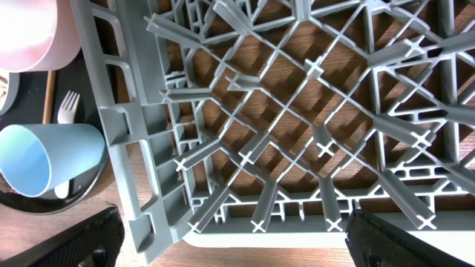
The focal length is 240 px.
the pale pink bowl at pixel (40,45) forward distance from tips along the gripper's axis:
248 mm
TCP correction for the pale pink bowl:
left: 250 mm, then up: 47 mm
